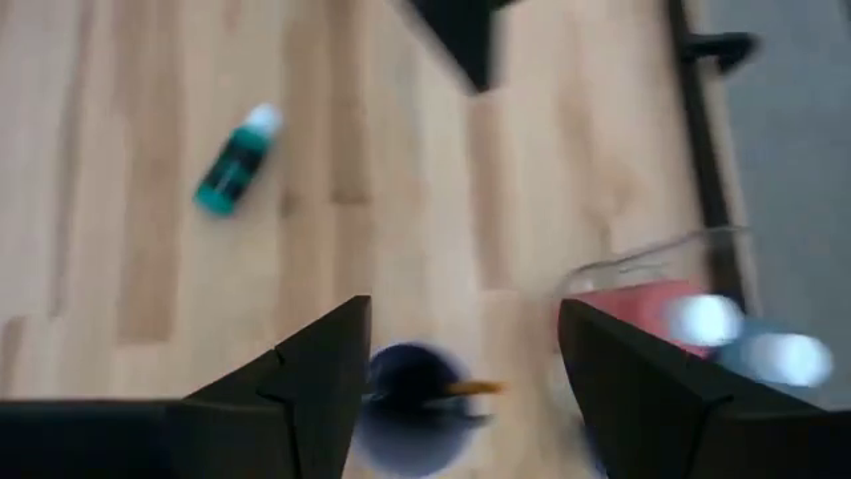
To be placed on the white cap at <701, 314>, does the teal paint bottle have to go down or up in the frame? down
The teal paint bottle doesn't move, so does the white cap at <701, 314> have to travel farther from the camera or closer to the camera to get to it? farther
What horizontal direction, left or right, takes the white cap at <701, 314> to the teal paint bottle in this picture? left
